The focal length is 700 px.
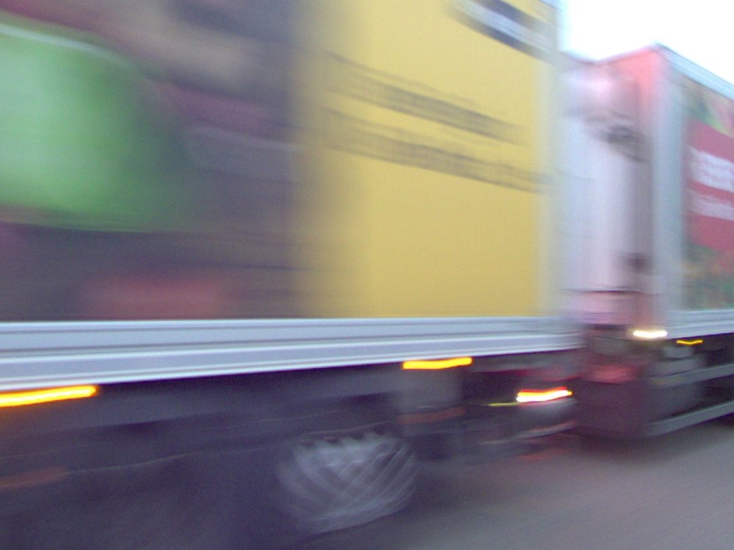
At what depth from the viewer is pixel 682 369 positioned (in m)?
7.31

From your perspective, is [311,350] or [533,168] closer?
[311,350]

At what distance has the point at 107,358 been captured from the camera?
8.38ft

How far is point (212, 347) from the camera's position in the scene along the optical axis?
2920 millimetres

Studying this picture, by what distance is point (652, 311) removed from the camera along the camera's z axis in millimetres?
6727

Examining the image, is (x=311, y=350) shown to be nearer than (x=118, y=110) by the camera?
No

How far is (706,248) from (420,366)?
400 centimetres

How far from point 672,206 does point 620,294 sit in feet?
2.91

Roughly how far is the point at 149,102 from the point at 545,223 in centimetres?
311

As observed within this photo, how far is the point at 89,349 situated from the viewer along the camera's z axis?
2523mm

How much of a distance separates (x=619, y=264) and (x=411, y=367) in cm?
309

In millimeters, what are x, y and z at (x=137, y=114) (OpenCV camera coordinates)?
(-950, -639, 2824)

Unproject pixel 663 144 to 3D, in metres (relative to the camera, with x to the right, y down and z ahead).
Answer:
(2.66, -1.13, 6.73)

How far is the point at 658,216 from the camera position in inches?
265

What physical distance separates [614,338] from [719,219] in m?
1.87

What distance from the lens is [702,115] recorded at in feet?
23.4

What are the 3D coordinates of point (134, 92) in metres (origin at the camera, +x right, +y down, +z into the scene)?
(-0.95, -0.72, 2.80)

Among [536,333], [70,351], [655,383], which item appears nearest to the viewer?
[70,351]

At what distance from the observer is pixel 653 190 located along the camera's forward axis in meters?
6.79

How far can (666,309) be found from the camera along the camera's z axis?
6651 mm

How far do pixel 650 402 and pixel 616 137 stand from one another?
243 centimetres

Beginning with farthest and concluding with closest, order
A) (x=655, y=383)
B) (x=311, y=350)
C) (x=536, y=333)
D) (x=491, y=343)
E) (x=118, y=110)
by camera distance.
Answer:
1. (x=655, y=383)
2. (x=536, y=333)
3. (x=491, y=343)
4. (x=311, y=350)
5. (x=118, y=110)

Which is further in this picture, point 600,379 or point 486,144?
point 600,379
